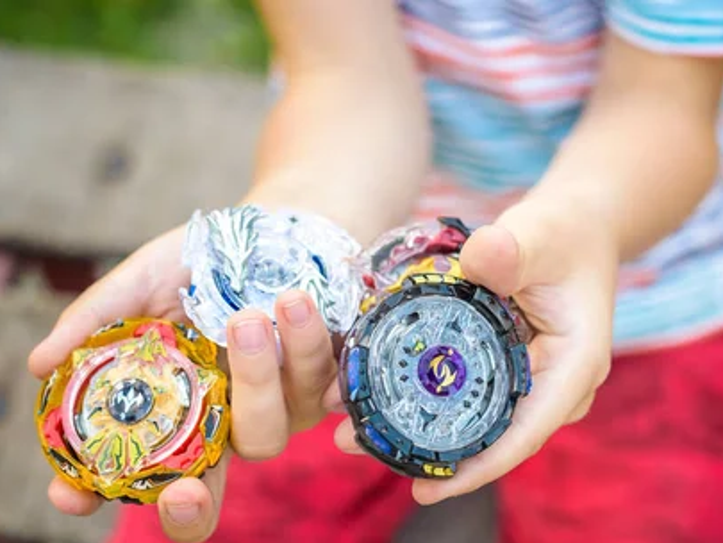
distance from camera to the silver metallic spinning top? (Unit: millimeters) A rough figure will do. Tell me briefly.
The camera is separated from the silver metallic spinning top by 455 mm.
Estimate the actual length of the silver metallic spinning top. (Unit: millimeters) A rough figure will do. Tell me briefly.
The estimated length of the silver metallic spinning top is 46 mm.
